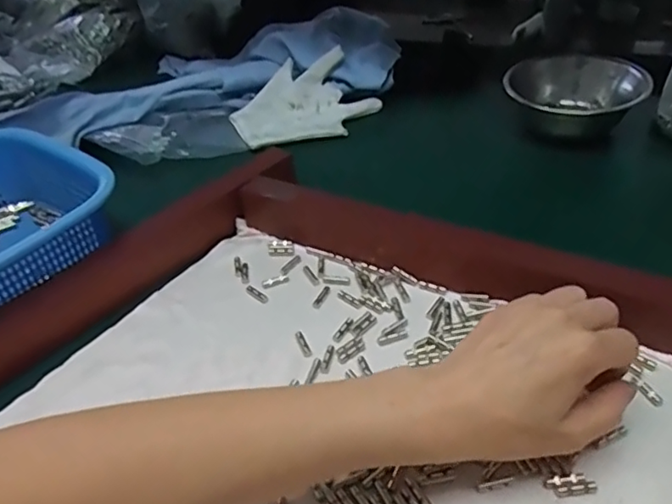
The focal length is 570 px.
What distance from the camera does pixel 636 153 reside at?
1.877 feet

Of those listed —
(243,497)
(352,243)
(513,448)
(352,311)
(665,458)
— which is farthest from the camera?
(352,243)

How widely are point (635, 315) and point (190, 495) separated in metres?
0.28

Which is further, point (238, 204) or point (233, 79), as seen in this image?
point (233, 79)

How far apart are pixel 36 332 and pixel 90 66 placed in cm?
51.8

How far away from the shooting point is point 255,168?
49.3 cm

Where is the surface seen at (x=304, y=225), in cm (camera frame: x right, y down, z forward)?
(-2.6, -2.2, 46.1)

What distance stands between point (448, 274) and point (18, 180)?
40.0 cm

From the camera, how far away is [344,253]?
1.499 ft

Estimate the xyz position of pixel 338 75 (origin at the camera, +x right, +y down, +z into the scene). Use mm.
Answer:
(3, -194, 631)

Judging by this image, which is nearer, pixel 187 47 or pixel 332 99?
pixel 332 99

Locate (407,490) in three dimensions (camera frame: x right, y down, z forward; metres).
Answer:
(0.037, 0.122, 0.294)

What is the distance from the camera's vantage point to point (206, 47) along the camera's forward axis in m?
0.80

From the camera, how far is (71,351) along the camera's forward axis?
1.295ft

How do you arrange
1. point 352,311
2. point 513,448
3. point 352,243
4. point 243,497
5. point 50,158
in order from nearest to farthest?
1. point 243,497
2. point 513,448
3. point 352,311
4. point 352,243
5. point 50,158

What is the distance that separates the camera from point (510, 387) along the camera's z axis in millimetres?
265

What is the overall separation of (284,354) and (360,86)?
0.37m

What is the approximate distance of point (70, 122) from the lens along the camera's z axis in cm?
67.1

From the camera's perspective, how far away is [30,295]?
15.41 inches

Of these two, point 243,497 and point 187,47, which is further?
point 187,47

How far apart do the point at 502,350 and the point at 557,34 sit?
53.3cm

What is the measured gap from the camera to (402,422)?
255 mm

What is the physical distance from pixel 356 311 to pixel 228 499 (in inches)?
7.43
